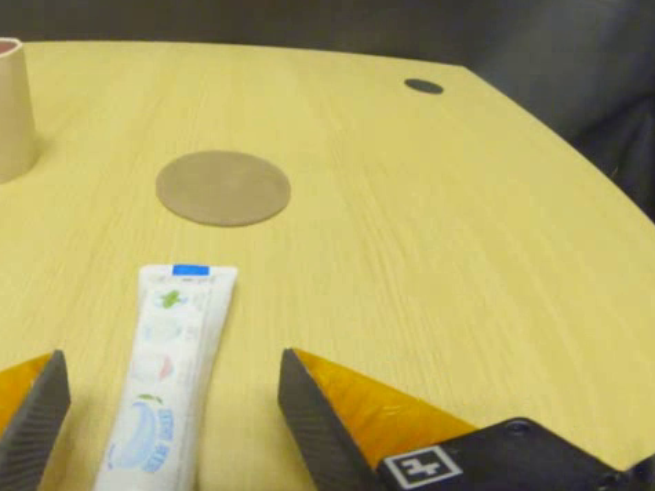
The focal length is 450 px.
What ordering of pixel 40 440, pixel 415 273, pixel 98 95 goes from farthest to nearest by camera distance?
pixel 98 95 → pixel 415 273 → pixel 40 440

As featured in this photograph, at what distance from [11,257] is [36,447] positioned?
0.476ft

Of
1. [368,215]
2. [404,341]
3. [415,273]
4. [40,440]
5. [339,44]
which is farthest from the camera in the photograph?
[339,44]

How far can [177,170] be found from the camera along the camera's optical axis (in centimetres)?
28.6

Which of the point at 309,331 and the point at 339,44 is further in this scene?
the point at 339,44

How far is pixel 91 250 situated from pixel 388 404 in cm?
17.7

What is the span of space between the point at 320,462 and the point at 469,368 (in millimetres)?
113

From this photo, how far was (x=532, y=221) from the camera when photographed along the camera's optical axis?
31.3 cm

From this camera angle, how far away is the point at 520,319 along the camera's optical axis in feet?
0.761

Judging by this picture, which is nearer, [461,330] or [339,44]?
[461,330]

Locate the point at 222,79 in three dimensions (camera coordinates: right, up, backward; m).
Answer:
(-0.110, 0.208, -0.448)

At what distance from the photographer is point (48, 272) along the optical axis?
0.634 feet

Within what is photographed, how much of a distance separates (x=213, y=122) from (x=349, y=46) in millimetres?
345

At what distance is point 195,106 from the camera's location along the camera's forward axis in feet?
1.246

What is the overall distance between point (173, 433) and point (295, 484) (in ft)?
0.183

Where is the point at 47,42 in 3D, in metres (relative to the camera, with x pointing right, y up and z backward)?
(-0.411, 0.346, -0.501)

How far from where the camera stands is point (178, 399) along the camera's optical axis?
0.135 metres

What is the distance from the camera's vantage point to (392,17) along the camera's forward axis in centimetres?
56.5

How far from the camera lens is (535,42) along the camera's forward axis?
587 mm

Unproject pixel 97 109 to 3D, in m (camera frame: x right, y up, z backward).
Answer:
(-0.206, 0.138, -0.344)

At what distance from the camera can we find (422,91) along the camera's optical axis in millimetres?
506

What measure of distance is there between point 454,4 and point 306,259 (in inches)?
21.54
